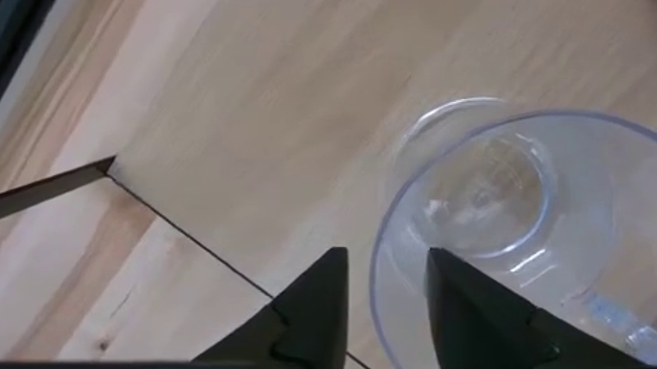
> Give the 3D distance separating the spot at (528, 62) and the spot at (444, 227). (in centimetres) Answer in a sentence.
Between the spot at (528, 62) and the spot at (444, 227), the distance is 7.5cm.
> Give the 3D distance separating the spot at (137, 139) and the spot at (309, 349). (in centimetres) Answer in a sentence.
Between the spot at (137, 139) and the spot at (309, 349), the distance is 14.6cm.
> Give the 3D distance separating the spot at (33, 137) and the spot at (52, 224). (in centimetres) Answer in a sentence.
Between the spot at (33, 137) and the spot at (52, 224), the distance is 4.5cm.
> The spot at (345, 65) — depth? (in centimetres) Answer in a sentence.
Along the camera's viewing axis, the spot at (345, 65) is 16.2cm out.
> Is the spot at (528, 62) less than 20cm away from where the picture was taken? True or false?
True.
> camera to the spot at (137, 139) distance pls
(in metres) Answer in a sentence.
The spot at (137, 139) sits 0.183m from the camera.
